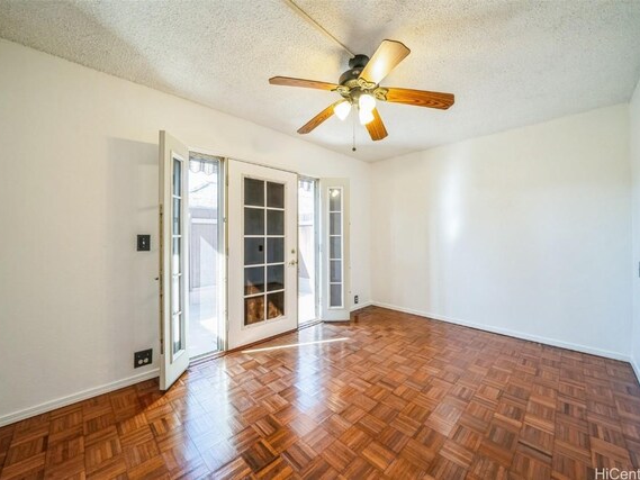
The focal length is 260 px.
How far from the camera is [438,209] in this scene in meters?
3.70

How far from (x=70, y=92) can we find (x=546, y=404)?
13.8 ft

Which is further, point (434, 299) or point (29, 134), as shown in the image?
point (434, 299)

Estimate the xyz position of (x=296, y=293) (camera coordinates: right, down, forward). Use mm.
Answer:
(-301, 706, 3401)

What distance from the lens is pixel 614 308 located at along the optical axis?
2.46 m

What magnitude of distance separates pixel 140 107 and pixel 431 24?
2.34 meters

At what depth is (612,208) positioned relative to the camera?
246 centimetres

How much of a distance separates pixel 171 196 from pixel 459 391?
280cm

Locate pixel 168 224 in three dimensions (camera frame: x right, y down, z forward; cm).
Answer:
(-121, -13, 212)

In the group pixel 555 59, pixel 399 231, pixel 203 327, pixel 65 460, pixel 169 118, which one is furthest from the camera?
pixel 399 231

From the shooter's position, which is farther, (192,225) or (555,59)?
(192,225)

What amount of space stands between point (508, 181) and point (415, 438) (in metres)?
2.99

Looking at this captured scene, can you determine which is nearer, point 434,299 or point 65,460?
point 65,460

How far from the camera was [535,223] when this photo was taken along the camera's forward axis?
2885 millimetres

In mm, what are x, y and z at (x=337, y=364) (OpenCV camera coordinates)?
(178, 1196, 2480)

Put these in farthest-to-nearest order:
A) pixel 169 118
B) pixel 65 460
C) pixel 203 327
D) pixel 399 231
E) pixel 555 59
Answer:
pixel 399 231, pixel 203 327, pixel 169 118, pixel 555 59, pixel 65 460

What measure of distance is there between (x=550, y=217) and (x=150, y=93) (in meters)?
4.20

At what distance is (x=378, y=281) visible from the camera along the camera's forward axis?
14.5 feet

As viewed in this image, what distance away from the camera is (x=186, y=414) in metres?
1.84

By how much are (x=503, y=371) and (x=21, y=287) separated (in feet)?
12.5

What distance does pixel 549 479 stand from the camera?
1272 mm

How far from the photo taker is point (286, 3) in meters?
1.44

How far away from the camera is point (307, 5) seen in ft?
4.72
